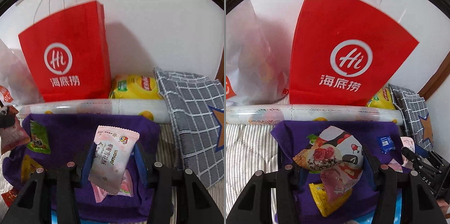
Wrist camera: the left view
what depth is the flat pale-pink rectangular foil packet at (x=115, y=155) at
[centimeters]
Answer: It's 10.5 centimeters away.
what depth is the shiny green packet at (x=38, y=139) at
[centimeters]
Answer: It's 19.2 centimeters away.
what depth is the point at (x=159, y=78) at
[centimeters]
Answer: It's 21.6 centimeters away.
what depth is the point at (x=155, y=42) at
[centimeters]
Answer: It's 25.5 centimeters away.
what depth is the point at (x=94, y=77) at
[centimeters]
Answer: It's 23.4 centimeters away.
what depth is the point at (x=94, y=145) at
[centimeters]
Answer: It's 11.1 centimeters away.
